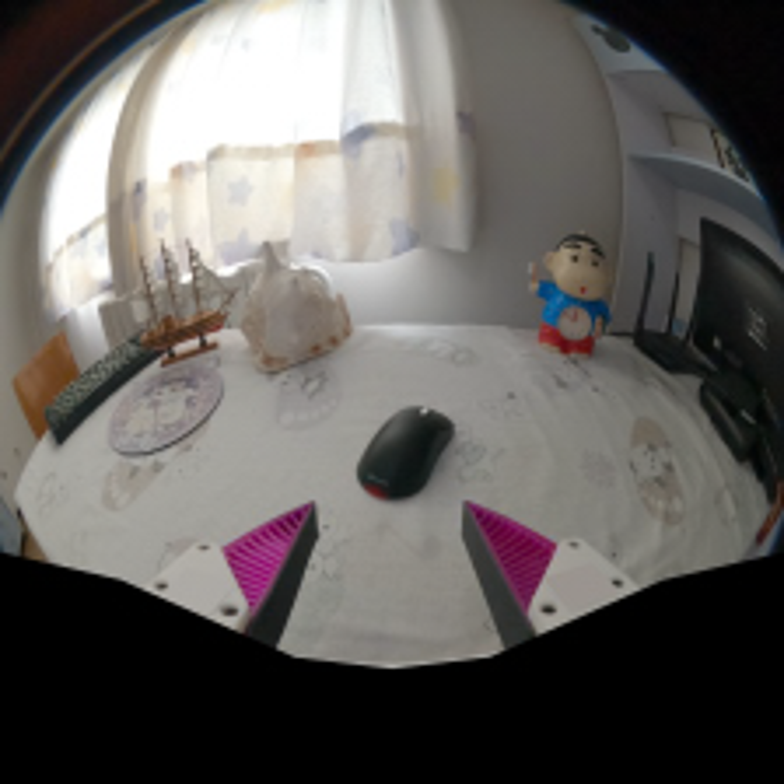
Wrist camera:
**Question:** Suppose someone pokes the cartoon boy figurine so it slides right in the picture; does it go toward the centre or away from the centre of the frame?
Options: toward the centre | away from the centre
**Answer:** away from the centre

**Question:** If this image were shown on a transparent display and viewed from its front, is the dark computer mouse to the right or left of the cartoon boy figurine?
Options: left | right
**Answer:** left

